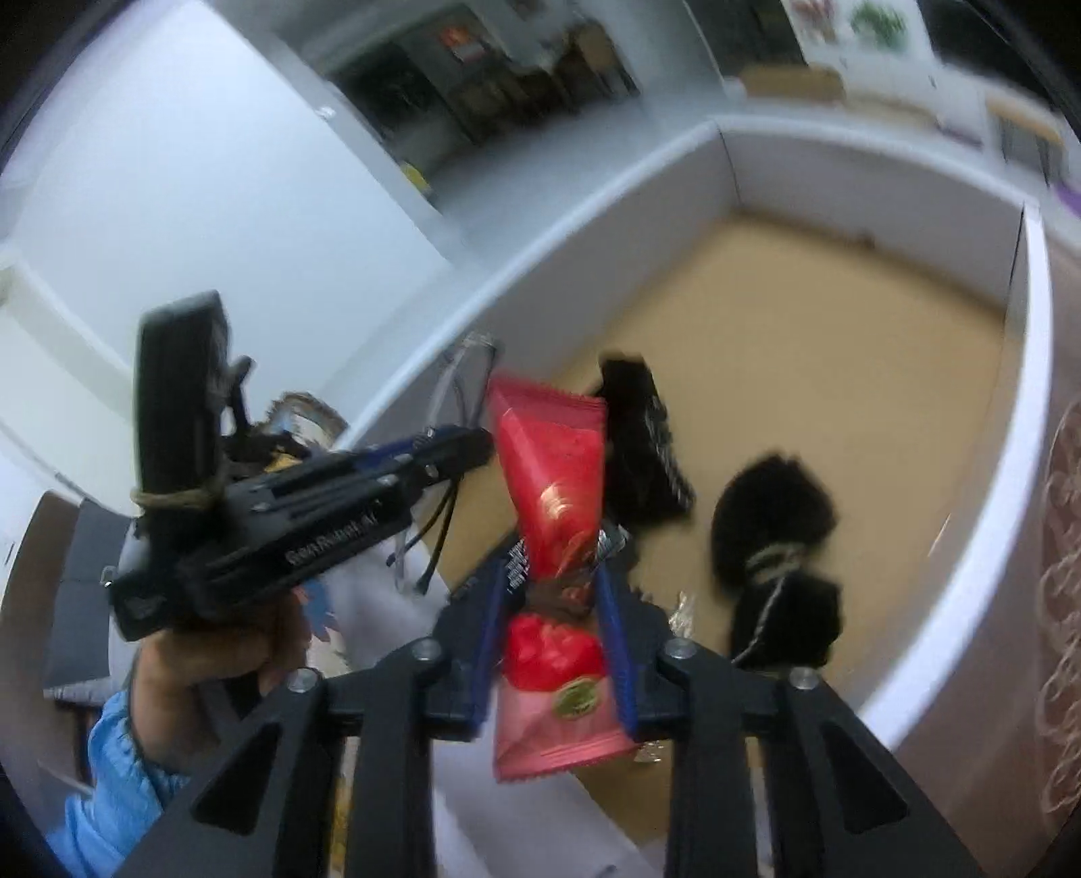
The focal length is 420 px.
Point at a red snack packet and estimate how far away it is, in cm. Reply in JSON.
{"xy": [550, 473], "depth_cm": 11.5}
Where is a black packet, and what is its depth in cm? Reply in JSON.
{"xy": [641, 445], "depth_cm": 22.6}
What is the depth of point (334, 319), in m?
1.914
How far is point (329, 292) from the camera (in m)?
1.813
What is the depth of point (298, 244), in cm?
157.0
